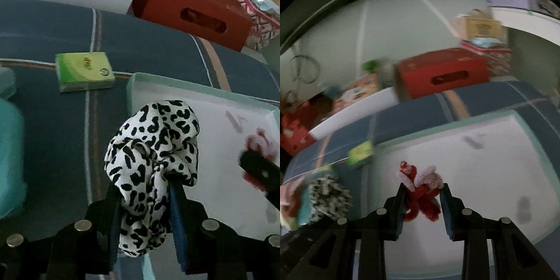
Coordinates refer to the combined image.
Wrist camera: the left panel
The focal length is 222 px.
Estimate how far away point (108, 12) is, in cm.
35.4
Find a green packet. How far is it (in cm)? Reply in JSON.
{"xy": [85, 72], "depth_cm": 24.3}
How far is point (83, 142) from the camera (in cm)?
22.7
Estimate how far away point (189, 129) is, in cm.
12.2
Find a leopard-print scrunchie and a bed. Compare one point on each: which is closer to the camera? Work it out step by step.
Leopard-print scrunchie: pixel (153, 153), depth: about 11.0 cm
Bed: pixel (58, 153), depth: about 21.0 cm
Compare the depths: 11.0 < 21.0
Closer: leopard-print scrunchie
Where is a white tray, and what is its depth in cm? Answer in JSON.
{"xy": [278, 113], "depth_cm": 36.6}
